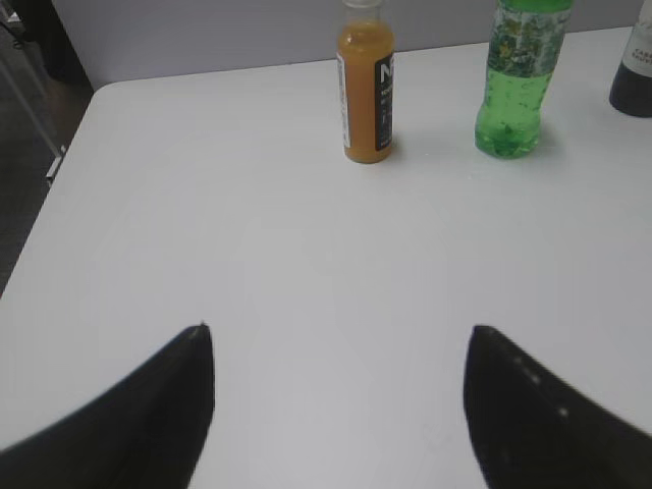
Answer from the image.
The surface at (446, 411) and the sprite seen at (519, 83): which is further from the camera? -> The sprite seen at (519, 83) is further.
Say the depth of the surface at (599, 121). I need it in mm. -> I'd say 506 mm.
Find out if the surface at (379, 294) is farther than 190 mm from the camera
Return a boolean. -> true
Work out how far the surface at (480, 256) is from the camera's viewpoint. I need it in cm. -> I'd estimate 39.6 cm.
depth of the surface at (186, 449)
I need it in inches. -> It's 4.0 in away.
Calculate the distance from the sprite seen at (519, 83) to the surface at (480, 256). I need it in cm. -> They're about 14.6 cm apart.
